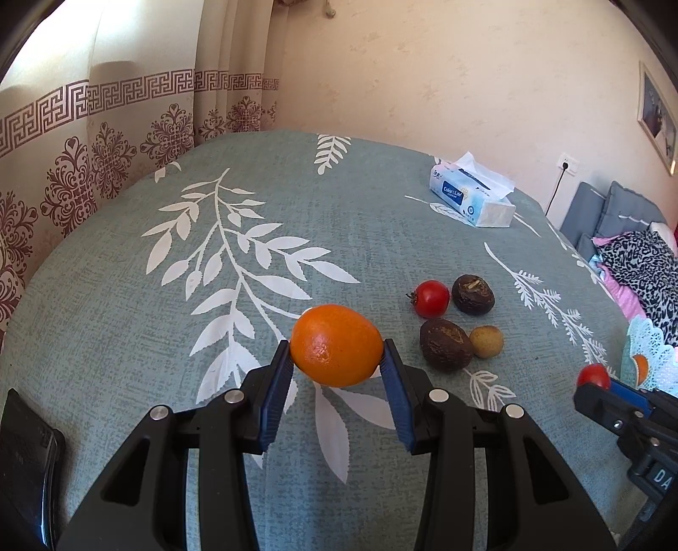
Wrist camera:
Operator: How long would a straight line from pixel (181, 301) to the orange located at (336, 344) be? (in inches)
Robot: 5.1 inches
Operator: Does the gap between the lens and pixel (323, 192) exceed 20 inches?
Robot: no
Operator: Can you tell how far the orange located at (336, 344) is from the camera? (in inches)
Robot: Estimated at 4.0 inches.
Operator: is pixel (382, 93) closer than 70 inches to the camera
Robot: yes
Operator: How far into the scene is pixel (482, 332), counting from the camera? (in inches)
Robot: The camera is 6.4 inches from pixel (482, 332).
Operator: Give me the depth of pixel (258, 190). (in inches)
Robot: Its depth is about 11.7 inches.
